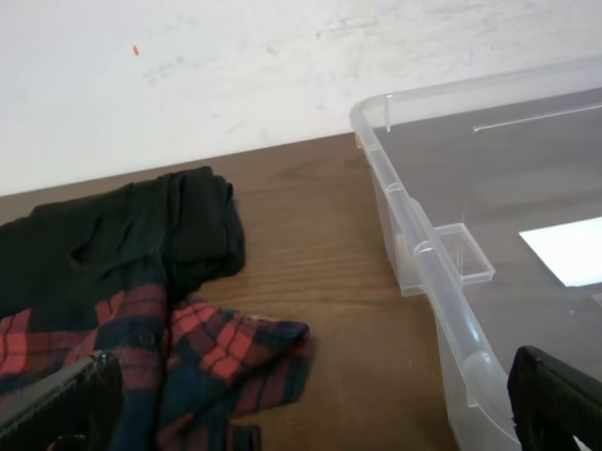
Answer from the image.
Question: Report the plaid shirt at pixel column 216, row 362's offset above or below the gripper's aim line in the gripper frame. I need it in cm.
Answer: down: 11.1

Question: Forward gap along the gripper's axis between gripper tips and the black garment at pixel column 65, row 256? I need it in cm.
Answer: 27.5

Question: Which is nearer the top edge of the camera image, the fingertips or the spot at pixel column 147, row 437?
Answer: the fingertips

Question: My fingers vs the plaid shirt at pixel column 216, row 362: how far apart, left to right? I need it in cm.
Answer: left: 5.4

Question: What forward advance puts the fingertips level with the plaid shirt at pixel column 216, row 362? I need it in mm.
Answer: 114

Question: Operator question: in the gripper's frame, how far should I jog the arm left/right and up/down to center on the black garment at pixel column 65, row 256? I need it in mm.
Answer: left: 239, then down: 131

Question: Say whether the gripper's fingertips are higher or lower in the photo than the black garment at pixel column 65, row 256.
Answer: lower

